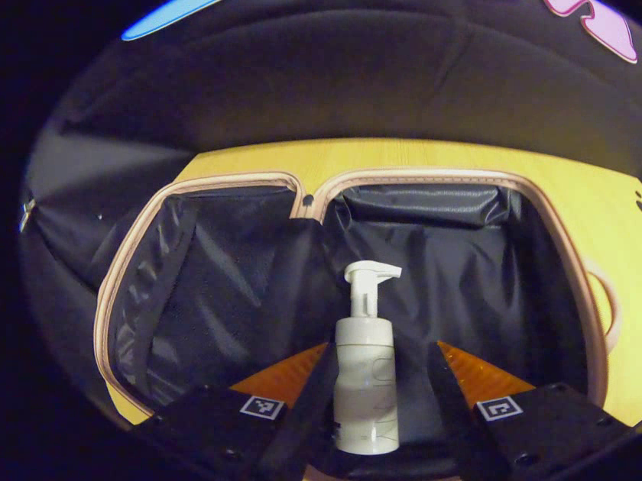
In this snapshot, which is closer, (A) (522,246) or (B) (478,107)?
(A) (522,246)

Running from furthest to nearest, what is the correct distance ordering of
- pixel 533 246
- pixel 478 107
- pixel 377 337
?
pixel 478 107 > pixel 533 246 > pixel 377 337

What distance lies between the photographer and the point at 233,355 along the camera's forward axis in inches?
6.65

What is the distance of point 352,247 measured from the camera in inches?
9.19

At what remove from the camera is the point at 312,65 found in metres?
0.219

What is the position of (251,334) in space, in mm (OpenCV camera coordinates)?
(-58, 79, 172)

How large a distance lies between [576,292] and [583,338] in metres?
0.046

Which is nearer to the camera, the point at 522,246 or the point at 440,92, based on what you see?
the point at 522,246

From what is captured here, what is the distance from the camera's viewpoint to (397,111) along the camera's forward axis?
10.81 inches

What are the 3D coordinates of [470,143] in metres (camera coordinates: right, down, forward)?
(0.220, -0.176, 0.305)

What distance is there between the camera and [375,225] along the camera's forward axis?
0.248 m

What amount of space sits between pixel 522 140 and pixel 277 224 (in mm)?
376

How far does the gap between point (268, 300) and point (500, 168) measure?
36.7 centimetres

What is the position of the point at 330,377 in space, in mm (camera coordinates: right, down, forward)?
(0, 84, 116)

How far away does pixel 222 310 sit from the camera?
0.193 m

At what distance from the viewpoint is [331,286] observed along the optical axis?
0.203m

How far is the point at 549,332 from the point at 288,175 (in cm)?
31.3

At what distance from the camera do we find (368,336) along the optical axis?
14.2 centimetres

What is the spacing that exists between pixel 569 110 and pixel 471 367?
1.297 ft

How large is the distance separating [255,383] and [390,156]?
34.5cm

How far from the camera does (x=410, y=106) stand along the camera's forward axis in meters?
0.260

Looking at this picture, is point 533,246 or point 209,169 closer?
point 533,246

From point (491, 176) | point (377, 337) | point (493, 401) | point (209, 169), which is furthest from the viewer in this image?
point (209, 169)
